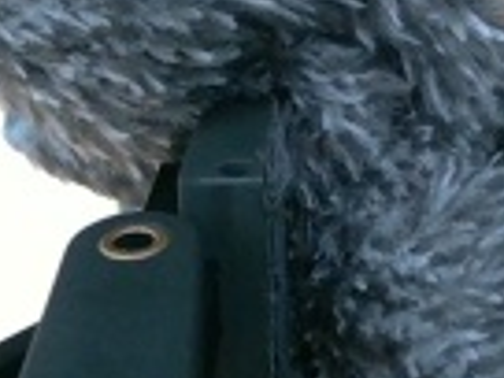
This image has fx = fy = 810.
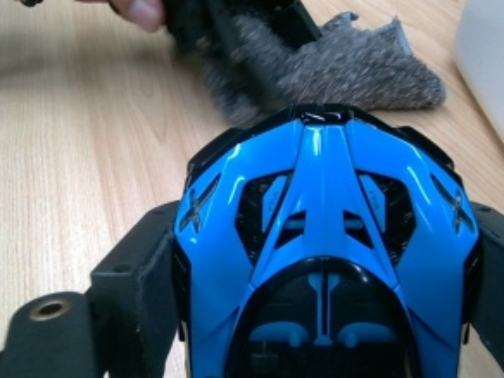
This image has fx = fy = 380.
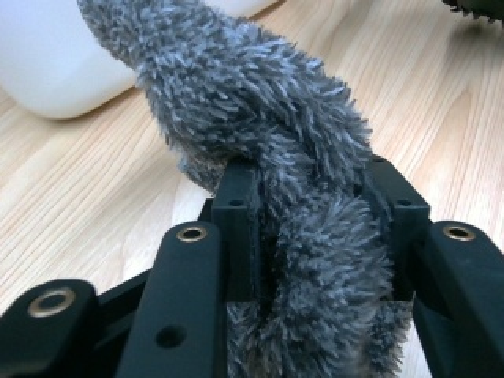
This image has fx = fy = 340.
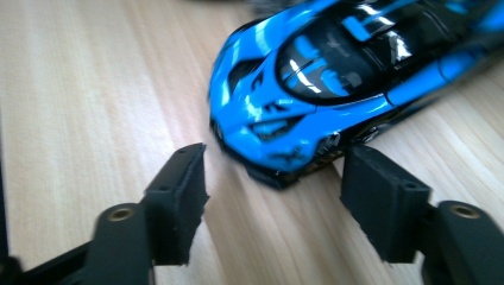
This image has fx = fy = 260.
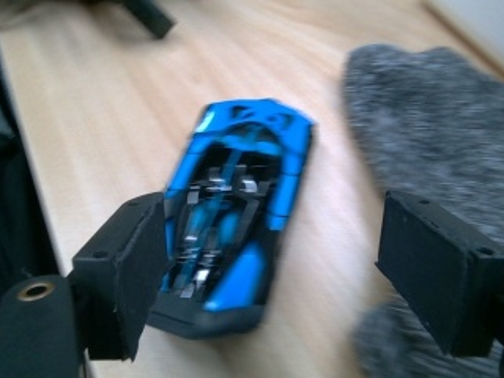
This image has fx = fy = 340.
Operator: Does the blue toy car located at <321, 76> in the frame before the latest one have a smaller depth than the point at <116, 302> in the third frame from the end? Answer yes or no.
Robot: no
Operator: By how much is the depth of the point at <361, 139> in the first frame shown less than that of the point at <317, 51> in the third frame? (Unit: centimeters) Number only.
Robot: 17.0
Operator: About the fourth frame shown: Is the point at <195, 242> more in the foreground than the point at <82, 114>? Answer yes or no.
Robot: yes
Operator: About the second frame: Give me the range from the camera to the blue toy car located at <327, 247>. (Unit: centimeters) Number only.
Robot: 7.0
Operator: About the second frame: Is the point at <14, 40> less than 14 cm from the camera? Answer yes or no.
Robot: no
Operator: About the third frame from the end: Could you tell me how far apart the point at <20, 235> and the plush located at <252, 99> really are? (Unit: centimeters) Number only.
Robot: 17.2
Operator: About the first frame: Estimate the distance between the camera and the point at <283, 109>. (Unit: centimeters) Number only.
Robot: 9.5
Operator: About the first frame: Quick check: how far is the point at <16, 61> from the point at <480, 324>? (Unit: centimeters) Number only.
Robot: 6.1
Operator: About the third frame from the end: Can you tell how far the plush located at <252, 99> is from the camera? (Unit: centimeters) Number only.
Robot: 9.0
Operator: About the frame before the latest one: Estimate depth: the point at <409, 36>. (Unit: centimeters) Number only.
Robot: 9.8
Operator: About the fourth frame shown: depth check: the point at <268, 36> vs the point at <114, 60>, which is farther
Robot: point at <114, 60>
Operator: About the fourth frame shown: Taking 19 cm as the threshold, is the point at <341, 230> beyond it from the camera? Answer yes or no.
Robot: no
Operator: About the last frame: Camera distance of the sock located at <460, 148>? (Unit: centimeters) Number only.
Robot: 19.9
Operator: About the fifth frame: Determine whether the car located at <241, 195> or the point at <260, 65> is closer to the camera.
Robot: car located at <241, 195>
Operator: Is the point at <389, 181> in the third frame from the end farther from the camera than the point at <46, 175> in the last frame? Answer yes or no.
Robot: no
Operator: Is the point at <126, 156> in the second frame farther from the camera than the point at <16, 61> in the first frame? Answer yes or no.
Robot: yes
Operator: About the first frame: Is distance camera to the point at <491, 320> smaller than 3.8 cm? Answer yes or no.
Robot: no
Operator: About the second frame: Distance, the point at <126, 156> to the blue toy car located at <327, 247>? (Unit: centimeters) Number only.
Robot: 20.3
